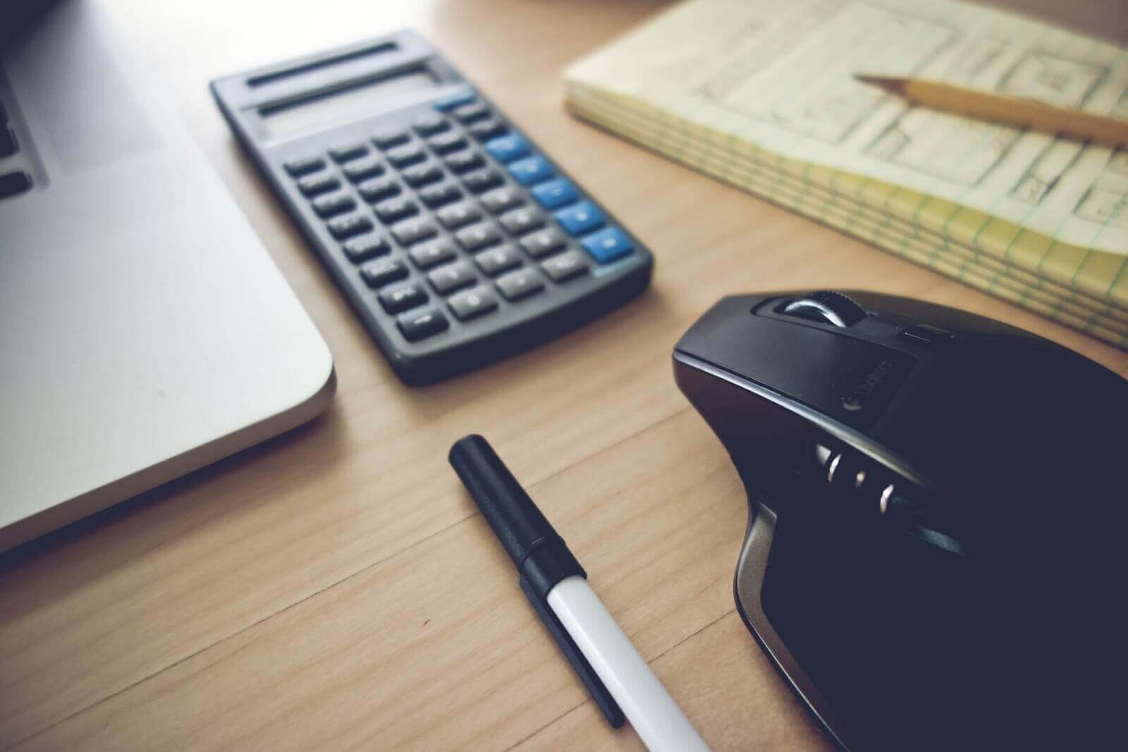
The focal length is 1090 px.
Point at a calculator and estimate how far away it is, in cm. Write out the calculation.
Pixel: (431, 203)
Edge pixels: (248, 71), (590, 319)
Size in pixels = sqrt((590 - 248)^2 + (319 - 71)^2) = 422 px
Physical size: about 11.5 cm
Depth = focal length * physical size / size in pixels = 1090 * 11.5 / 422 = 29.7 cm
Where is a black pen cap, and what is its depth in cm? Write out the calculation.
Pixel: (513, 515)
Edge pixels: (460, 439), (560, 580)
Size in pixels = sqrt((560 - 460)^2 + (580 - 439)^2) = 173 px
Physical size: about 3.7 cm
Depth = focal length * physical size / size in pixels = 1090 * 3.7 / 173 = 23.3 cm
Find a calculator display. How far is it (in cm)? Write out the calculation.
Pixel: (344, 101)
Edge pixels: (265, 124), (434, 77)
Size in pixels = sqrt((434 - 265)^2 + (124 - 77)^2) = 175 px
Physical size: about 5.4 cm
Depth = focal length * physical size / size in pixels = 1090 * 5.4 / 175 = 33.6 cm
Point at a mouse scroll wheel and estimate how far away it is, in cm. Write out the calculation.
Pixel: (827, 308)
Edge pixels: (787, 304), (868, 314)
Size in pixels = sqrt((868 - 787)^2 + (314 - 304)^2) = 82 px
Physical size: about 1.8 cm
Depth = focal length * physical size / size in pixels = 1090 * 1.8 / 82 = 23.9 cm
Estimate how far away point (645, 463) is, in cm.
25.8
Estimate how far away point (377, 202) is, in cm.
29.9
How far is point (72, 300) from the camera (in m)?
0.266
